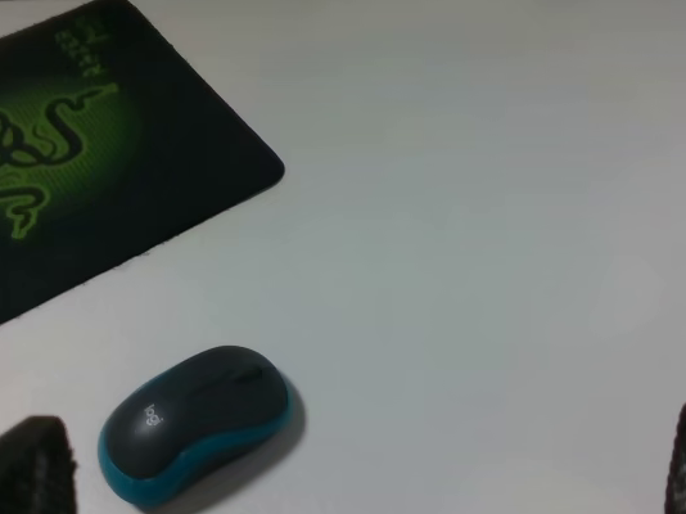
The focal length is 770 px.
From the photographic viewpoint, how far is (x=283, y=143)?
1.774ft

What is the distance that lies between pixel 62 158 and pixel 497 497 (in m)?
0.366

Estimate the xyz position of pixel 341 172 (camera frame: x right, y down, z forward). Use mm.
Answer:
(-1, -56, 518)

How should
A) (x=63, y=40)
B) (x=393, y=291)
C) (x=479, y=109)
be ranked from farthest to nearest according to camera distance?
(x=63, y=40) > (x=479, y=109) > (x=393, y=291)

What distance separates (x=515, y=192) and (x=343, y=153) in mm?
119

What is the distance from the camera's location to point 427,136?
0.534 meters

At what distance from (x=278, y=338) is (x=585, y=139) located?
0.248 metres

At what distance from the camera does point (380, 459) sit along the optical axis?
0.388 m

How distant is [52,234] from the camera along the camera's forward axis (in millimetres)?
496

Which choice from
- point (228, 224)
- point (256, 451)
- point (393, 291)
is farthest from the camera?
point (228, 224)

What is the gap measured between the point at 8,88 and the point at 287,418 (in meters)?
0.367

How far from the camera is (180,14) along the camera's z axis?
2.126ft

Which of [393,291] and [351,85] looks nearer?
[393,291]

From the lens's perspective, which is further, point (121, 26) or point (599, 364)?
point (121, 26)

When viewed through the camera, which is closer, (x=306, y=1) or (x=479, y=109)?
(x=479, y=109)

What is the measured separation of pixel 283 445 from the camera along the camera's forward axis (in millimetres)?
396

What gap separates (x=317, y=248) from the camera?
47.8 cm

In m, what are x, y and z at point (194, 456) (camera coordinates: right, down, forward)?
(-0.070, 0.094, 0.365)

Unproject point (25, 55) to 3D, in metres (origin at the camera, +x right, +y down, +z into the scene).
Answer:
(-0.251, -0.158, 0.619)

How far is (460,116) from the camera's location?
21.44 inches

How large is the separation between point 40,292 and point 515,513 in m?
0.301

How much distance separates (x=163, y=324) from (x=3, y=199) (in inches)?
6.23

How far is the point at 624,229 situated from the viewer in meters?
0.470
